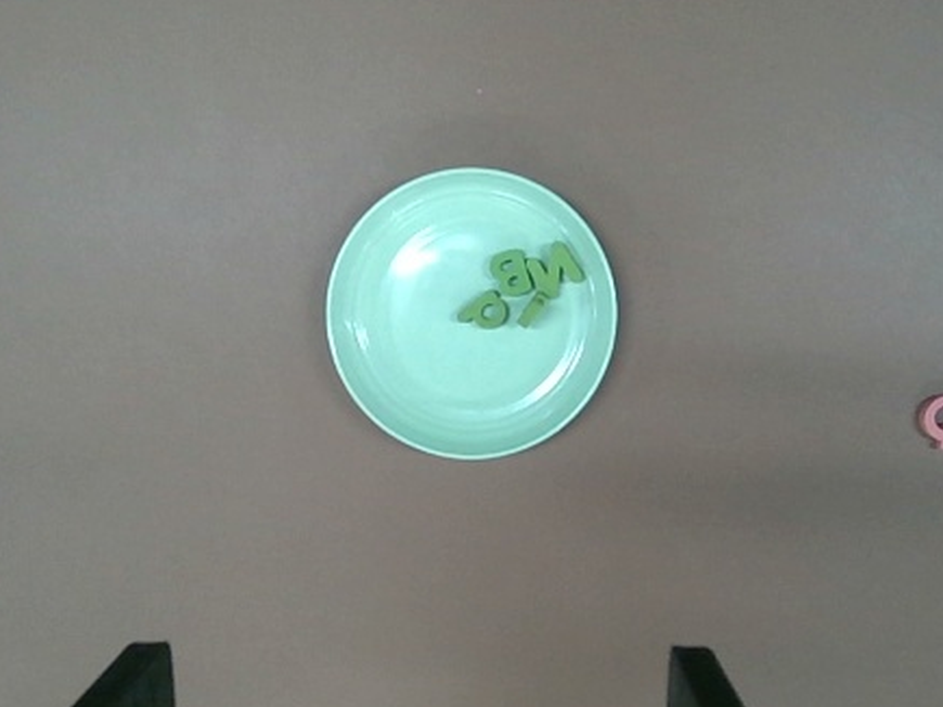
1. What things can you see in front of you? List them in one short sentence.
I can see a round mint-green plate with some green letters on it, part of a pink object at the right edge, and the dark tips of my gripper.
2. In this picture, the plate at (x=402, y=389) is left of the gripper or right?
left
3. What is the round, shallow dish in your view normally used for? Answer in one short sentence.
It is a plate, normally used for serving or eating food.
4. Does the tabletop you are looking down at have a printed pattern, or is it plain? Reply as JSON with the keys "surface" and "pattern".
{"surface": "tabletop", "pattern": "plain"}
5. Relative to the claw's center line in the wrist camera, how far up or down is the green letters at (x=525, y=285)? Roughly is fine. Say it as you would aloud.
nine centimetres up
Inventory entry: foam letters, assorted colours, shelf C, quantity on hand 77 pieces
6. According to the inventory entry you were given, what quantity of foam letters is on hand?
77 pieces
